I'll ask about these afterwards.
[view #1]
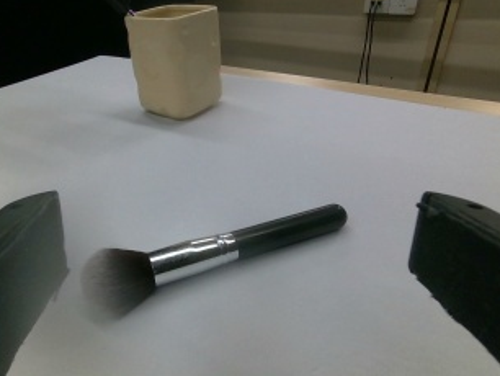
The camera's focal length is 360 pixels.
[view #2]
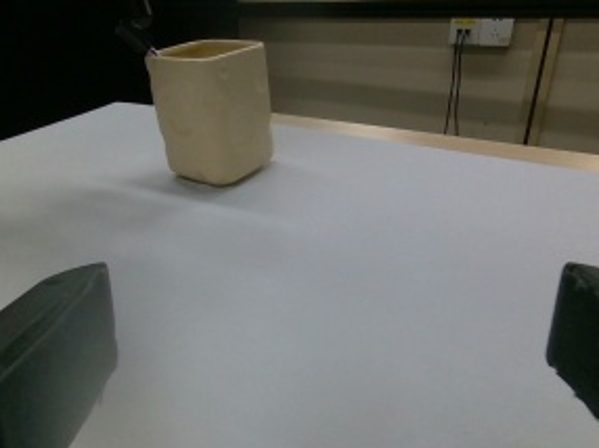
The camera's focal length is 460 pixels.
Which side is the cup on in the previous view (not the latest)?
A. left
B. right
A. left
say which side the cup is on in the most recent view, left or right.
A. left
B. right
A. left
